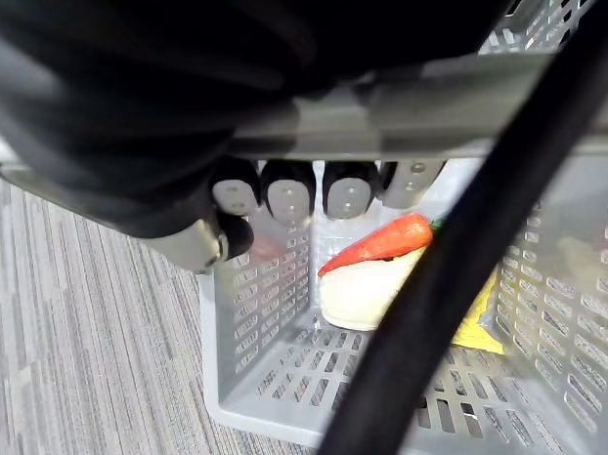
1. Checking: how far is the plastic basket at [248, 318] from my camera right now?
About 25.0 cm
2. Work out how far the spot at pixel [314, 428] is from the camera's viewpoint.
About 20.8 cm
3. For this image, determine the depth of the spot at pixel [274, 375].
About 26.0 cm
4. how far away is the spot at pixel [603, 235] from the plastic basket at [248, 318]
About 24.6 cm
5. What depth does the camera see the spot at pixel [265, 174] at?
About 8.8 cm
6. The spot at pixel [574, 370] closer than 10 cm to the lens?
No
